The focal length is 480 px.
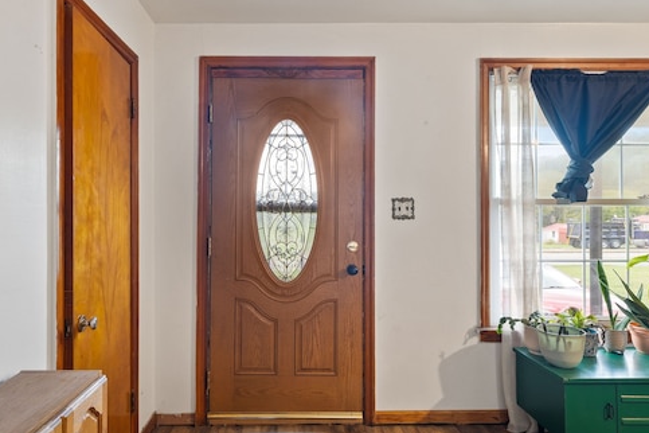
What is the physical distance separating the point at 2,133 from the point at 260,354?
201cm

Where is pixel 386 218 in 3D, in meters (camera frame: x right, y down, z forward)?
(0.38, 0.01, 3.02)

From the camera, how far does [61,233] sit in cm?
168

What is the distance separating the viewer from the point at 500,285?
10.1ft

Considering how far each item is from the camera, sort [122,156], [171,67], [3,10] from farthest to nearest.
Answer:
[171,67] > [122,156] > [3,10]

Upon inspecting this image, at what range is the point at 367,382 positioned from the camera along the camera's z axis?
9.75ft

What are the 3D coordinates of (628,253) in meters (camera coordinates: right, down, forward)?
(1.89, 0.23, 3.15)

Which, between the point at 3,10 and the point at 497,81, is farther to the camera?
the point at 497,81

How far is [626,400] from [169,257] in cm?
256

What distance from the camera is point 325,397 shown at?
2.97 m

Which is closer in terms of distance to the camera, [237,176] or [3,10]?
[3,10]

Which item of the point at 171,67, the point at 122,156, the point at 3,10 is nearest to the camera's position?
the point at 3,10

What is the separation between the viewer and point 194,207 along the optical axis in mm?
2919

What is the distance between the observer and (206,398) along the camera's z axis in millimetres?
2903

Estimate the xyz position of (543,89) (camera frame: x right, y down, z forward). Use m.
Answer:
(1.33, -0.78, 3.06)

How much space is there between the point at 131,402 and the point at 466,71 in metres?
2.73

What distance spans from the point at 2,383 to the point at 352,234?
206 centimetres

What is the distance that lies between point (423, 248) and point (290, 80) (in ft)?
4.37

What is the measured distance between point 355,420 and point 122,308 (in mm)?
1575

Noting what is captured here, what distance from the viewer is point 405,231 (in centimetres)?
303

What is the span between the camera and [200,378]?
2.89 m

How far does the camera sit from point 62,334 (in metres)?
1.68
